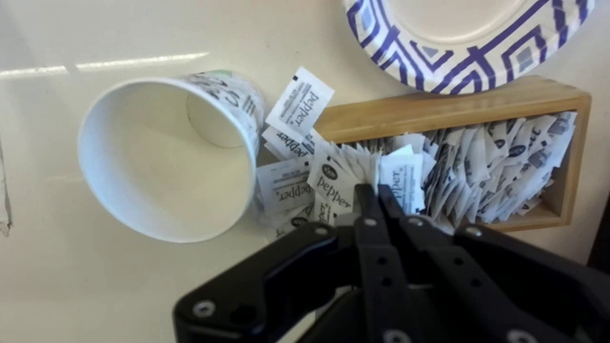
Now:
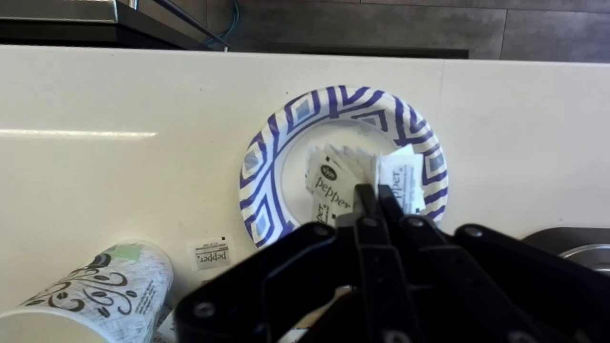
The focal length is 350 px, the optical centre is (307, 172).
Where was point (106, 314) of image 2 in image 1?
[216, 96]
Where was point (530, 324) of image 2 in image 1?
on the gripper
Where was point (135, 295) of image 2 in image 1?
[239, 97]
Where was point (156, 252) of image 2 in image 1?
[247, 79]
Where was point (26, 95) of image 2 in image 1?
out of view
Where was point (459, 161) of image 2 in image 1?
out of view
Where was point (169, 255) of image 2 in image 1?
[260, 85]
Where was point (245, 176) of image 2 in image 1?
out of view
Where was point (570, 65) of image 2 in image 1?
out of view
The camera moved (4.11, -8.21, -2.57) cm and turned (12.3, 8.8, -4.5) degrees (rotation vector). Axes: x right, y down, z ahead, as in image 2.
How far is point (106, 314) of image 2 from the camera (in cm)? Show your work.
In image 1: (216, 96)
Lens distortion: small
Corrected for the turn = (216, 96) rotated by (-12.3, -8.8, 4.5) degrees = (162, 161)
Shift in y = 161 - 314 = -153 px
Pixels from centre = 161 - 172 = -11 px
Depth = (focal length * move down - pixels from centre * move ahead) / shift = (350 * (-8.21) - (-11) * (-2.57)) / (-153) = (-2873.5 - 28.27) / (-153) = -2901.77 / (-153) = 19.0 cm
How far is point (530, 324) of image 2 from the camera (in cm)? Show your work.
In image 1: it moves with the camera, so can't triangulate
Depth: about 7.3 cm
